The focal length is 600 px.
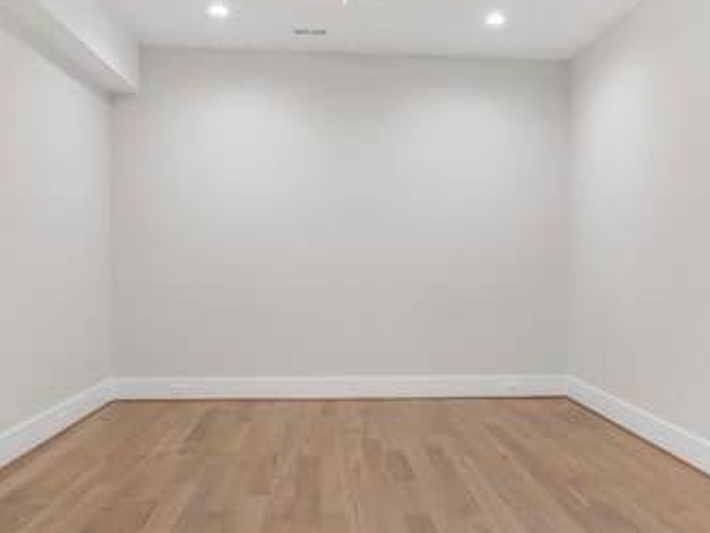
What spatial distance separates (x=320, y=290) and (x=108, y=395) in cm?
194

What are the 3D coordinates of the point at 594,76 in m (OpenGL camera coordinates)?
(1.93, 1.53, -4.77)

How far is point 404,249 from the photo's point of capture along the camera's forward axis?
5.21 meters

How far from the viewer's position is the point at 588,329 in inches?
191

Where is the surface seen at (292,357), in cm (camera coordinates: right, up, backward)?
(-52, -77, -520)

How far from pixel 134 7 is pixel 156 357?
2732 mm

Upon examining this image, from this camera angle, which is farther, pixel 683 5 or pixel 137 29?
pixel 137 29

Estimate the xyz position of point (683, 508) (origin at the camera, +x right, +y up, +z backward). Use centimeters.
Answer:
(155, -113, -279)

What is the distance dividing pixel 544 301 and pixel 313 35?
296cm

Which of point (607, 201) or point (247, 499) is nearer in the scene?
point (247, 499)

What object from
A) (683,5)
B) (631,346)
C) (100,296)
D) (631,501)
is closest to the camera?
(631,501)

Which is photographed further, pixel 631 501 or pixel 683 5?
pixel 683 5

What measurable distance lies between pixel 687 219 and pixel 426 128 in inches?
93.7

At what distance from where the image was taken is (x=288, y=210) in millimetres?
5189

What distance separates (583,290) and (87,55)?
4105 millimetres

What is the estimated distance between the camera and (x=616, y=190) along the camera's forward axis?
4.40 m

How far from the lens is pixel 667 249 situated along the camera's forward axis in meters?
3.69

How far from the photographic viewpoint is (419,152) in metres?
5.22

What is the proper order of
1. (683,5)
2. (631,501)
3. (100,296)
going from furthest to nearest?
(100,296)
(683,5)
(631,501)

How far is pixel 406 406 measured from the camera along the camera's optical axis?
4906mm

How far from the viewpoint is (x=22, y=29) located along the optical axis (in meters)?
3.69

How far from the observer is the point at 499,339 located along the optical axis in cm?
524

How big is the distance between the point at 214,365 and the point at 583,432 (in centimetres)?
297
